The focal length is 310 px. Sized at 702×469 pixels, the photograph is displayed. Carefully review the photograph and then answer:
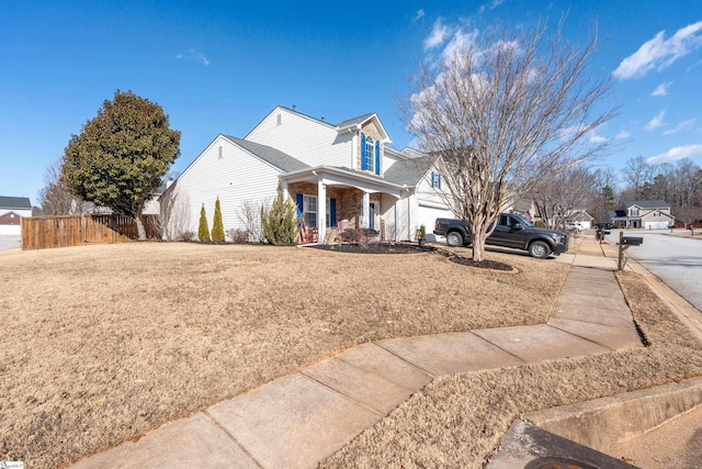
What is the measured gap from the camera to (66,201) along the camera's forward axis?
24.0 metres

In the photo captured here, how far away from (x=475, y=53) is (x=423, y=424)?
8.87m

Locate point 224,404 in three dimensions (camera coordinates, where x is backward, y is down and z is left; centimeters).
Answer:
(-233, 127, 95)

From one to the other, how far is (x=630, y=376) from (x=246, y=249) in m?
10.5

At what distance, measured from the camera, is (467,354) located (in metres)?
3.37

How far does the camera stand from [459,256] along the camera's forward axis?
9969 mm

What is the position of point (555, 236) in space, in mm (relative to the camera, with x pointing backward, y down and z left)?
(-12039, 85, -7898)

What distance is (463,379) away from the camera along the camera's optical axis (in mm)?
2752

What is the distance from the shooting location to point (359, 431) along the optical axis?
2.07 m

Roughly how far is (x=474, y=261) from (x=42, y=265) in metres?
11.5

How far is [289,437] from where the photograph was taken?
6.56 ft

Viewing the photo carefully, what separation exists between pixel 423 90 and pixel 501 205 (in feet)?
12.7

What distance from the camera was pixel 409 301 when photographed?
5211mm

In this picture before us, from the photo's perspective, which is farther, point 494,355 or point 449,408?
point 494,355

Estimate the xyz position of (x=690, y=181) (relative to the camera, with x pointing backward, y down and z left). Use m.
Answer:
(-69.19, -11.68, -75.32)

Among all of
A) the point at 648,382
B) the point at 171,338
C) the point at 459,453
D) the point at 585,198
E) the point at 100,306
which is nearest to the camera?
the point at 459,453

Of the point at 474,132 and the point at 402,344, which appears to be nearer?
the point at 402,344

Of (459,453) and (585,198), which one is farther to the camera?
(585,198)

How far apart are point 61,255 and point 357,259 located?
390 inches

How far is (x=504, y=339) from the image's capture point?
3828 millimetres

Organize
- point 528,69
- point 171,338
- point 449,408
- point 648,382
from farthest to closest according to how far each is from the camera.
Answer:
point 528,69 → point 171,338 → point 648,382 → point 449,408

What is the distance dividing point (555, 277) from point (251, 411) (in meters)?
8.35

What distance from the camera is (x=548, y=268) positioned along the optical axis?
9.39m
